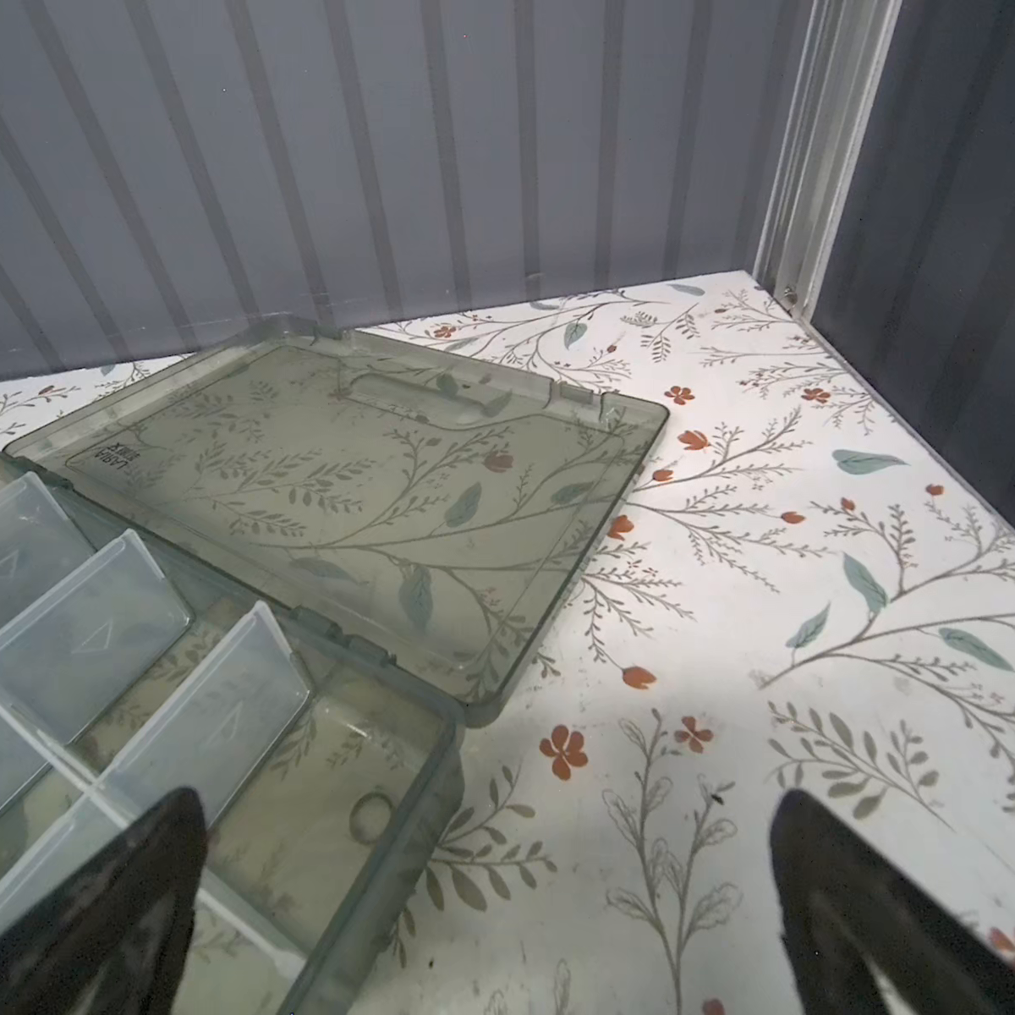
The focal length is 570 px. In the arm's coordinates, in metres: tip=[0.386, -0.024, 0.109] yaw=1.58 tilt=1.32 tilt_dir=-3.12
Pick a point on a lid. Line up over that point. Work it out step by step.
Lid: pixel (397, 480)
Where the gripper would land: (512, 972)
Error right in the image ≈ -0.054 m
Error up in the image ≈ 0.200 m
Image right, in the arm's axes = (cos(yaw), sin(yaw)) = (cos(1.58), sin(1.58)) = (-0.009, 1.000)
Image up, in the arm's axes = (-sin(yaw), cos(yaw)) = (-1.000, -0.009)
Move = error right × image right + error up × image up = -0.054 × (-0.009, 1.000) + 0.200 × (-1.000, -0.009) = (-0.200, -0.056) m
New position = tip + move = (0.386, -0.024) + (-0.200, -0.056) = (0.186, -0.080) m
Distance to move = √((-0.200)² + (-0.056)²) = 0.208 m
Lined up already (within 0.02 m)? 0.208 ≥ 0.02, so no
